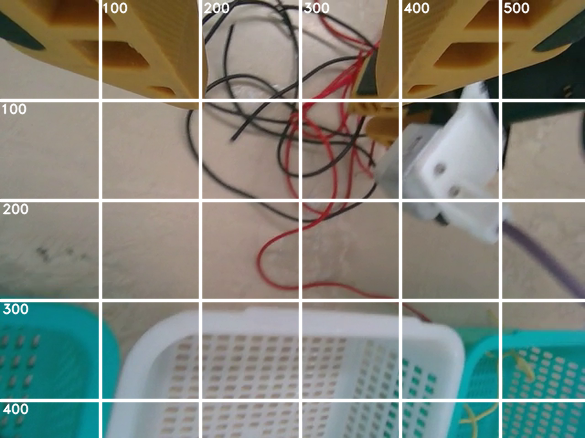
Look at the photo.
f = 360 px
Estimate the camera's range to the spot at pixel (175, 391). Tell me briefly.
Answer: Maybe 304 millimeters.
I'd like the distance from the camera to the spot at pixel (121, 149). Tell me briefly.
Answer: Somewhere near 264 millimeters.
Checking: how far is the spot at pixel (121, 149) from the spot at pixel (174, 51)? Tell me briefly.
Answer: I'd say 221 millimeters.
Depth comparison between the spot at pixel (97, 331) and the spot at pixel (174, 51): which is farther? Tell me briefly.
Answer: The spot at pixel (97, 331), it's more distant.
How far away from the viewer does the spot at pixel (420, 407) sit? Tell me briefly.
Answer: Depth: 317 millimeters.
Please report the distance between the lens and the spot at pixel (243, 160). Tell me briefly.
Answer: The camera is 304 millimeters from the spot at pixel (243, 160).
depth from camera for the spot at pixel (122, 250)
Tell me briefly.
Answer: The spot at pixel (122, 250) sits about 275 millimeters away.
